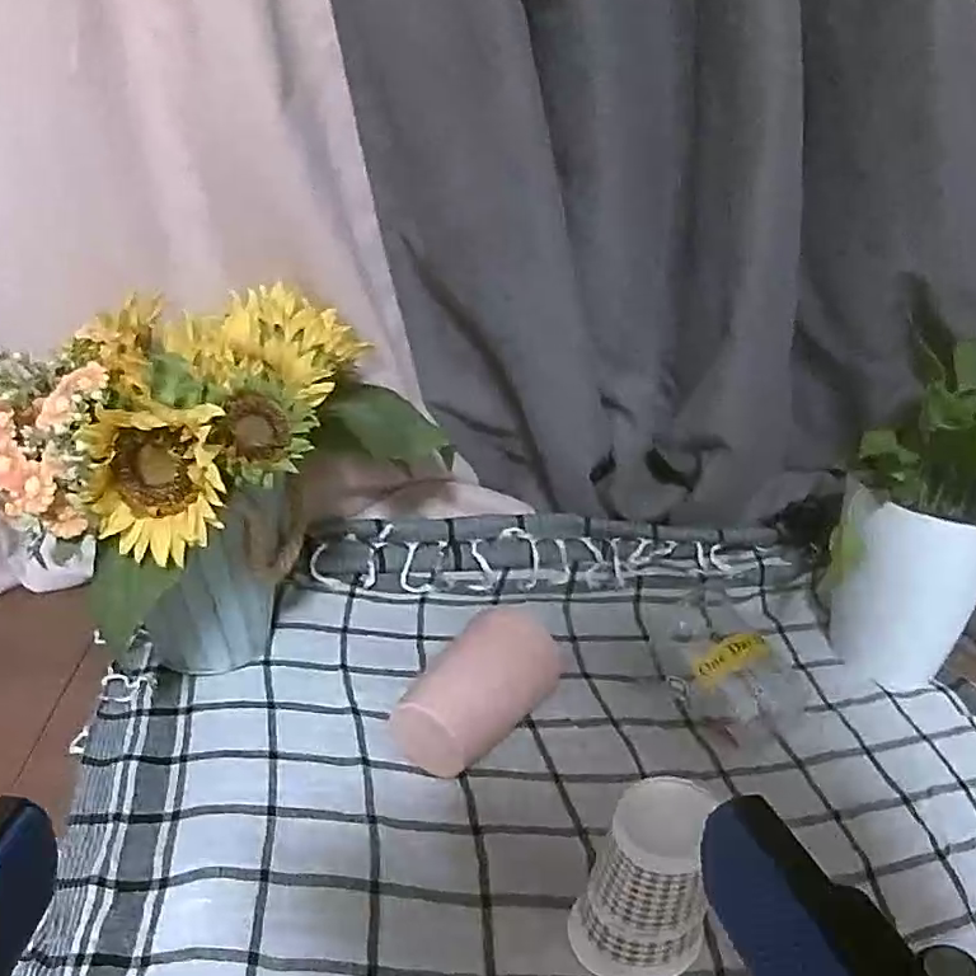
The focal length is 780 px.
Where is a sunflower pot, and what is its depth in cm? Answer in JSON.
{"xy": [214, 622], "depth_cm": 56.9}
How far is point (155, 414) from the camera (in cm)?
41.9
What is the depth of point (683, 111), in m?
0.506
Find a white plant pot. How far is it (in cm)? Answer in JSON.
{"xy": [906, 594], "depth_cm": 49.5}
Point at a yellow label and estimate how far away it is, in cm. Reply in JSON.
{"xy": [737, 651], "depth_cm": 48.3}
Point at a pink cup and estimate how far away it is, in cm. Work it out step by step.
Location: (497, 669)
Endpoints: (408, 759), (540, 627)
Span in the image = √((540 − 408)² + (759 − 627)²) = 187 px
Actual span ≈ 12.3 cm
Depth = focal length × actual span / span in the image = 780 × 12.3 / 187 = 51.3 cm
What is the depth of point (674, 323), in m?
0.595
